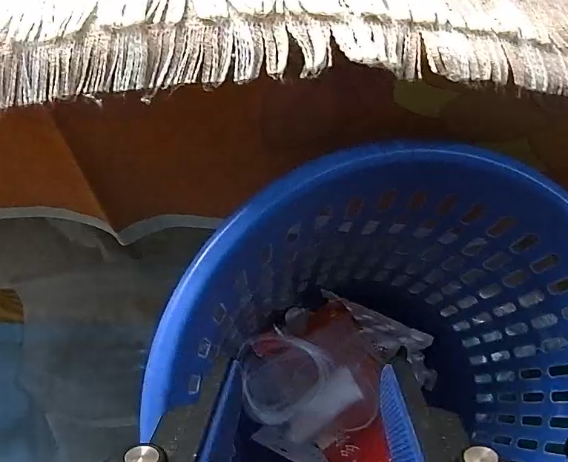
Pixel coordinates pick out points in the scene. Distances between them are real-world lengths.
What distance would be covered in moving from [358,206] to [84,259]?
0.956 feet

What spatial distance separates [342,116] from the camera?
0.18 m

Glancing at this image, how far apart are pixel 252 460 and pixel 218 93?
28.8 centimetres

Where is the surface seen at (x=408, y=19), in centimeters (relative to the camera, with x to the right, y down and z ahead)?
(4.5, -7.9, 15.3)

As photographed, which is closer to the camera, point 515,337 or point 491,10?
point 491,10

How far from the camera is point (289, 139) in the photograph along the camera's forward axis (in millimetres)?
195

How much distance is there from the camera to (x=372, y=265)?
0.34 metres

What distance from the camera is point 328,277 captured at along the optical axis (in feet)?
1.16

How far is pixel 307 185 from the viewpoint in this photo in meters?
0.18

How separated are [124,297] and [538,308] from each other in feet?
1.12

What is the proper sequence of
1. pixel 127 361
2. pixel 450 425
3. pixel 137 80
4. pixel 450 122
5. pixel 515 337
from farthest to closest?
pixel 127 361 > pixel 515 337 > pixel 450 122 > pixel 137 80 > pixel 450 425

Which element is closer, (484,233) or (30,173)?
(30,173)

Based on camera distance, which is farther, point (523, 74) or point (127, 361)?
point (127, 361)

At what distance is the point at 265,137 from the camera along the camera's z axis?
19.3 centimetres

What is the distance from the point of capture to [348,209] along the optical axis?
23.0 centimetres

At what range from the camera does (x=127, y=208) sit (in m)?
0.27

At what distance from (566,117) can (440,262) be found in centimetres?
15.2

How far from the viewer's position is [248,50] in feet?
0.48

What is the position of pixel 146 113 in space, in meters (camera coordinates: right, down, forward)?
(-0.052, -0.045, 0.165)

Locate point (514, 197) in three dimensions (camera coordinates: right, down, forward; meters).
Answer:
(0.115, -0.018, 0.207)

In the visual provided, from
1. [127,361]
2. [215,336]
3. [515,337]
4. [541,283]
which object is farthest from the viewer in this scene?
[127,361]

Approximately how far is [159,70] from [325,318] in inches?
10.40

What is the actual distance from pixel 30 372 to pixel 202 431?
38.9 centimetres
